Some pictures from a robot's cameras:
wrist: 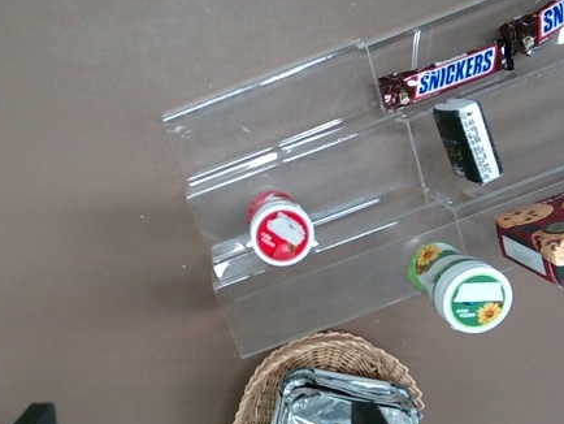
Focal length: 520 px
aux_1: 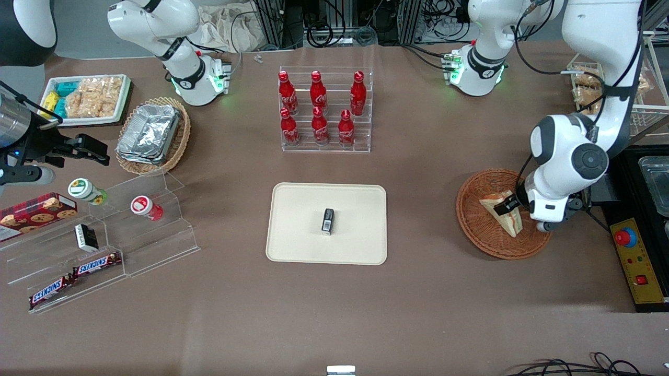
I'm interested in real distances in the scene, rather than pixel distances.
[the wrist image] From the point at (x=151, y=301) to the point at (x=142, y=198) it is 12.4 centimeters.
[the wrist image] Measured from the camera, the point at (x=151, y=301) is 60.1 centimeters away.
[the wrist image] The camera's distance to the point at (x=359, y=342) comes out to 61.2 centimeters.
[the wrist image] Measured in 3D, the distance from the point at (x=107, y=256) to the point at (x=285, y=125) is 25.4 centimeters.
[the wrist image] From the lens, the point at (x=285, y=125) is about 56.9 centimeters away.
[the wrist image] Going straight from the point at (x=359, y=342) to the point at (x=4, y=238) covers 42.8 centimeters.
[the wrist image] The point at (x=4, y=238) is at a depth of 56.8 centimeters.
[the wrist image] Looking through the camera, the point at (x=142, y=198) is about 57.6 centimeters away.
